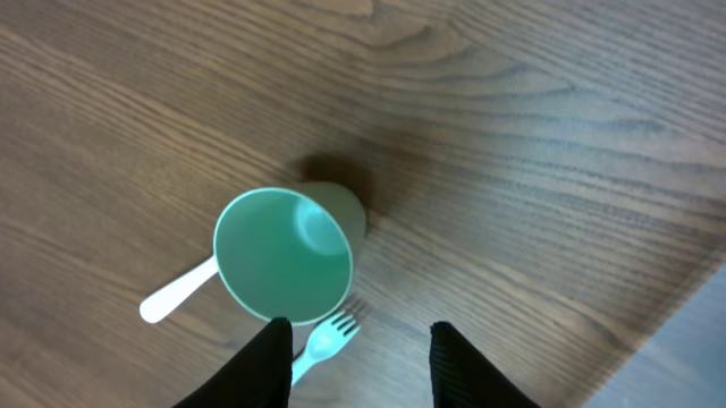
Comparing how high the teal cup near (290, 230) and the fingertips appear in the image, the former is higher.
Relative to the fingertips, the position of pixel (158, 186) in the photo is higher.
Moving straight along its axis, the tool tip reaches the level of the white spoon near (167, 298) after 17.5 centimeters.
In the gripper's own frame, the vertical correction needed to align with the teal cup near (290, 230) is 5.9 centimeters down.
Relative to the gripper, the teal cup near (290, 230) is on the left.
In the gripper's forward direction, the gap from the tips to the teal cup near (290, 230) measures 15.6 centimeters.
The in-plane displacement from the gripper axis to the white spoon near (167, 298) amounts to 16.8 centimeters left and 13.8 centimeters down.
